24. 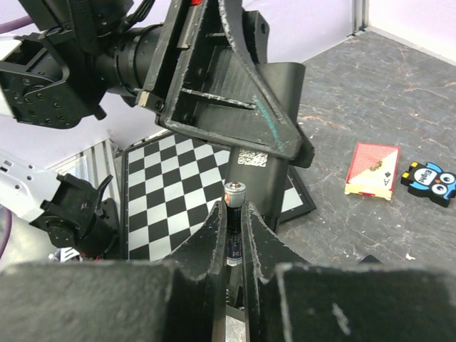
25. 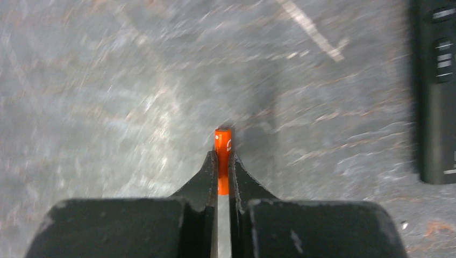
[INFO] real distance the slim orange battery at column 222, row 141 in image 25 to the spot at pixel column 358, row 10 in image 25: 10.5 centimetres
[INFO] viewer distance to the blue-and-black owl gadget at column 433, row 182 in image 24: 41.9 centimetres
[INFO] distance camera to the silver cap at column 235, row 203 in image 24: 13.8 centimetres
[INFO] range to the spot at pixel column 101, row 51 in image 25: 14.1 centimetres
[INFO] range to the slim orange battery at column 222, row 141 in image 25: 14.1 centimetres
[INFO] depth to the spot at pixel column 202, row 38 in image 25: 13.5 centimetres
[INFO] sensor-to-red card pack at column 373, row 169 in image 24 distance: 45.9 centimetres
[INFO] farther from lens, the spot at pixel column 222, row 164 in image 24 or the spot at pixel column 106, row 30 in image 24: the spot at pixel column 222, row 164 in image 24
